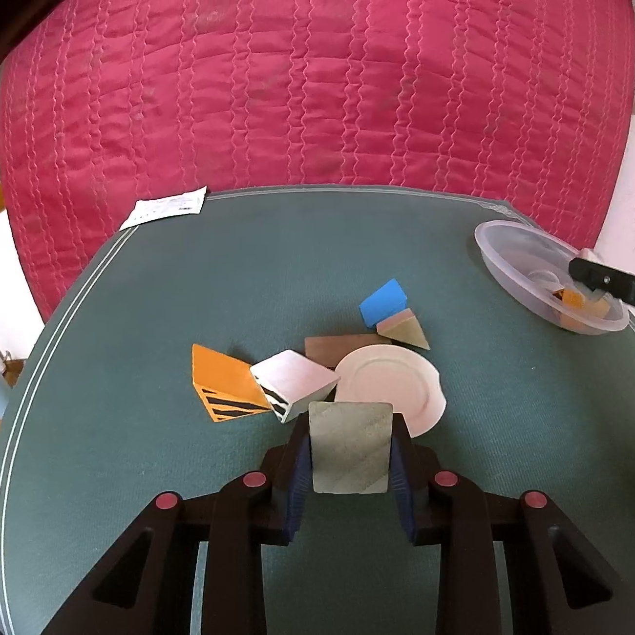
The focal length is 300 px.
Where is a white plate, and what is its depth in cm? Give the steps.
Position in the image: (391, 386)
Edges: (341, 360), (444, 408)
Size in pixels = sqrt((444 - 341)^2 + (408 - 360)^2) = 114 px
True size: about 6.5 cm
Depth = focal length * true size / size in pixels = 300 * 6.5 / 114 = 17.1 cm
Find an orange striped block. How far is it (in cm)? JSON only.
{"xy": [220, 384], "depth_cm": 14.8}
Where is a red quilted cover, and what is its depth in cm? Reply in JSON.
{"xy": [312, 88], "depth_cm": 37.9}
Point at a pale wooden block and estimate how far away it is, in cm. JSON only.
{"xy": [351, 447], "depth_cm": 10.6}
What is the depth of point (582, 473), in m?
0.149
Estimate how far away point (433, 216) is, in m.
0.432
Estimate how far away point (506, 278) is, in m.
0.271
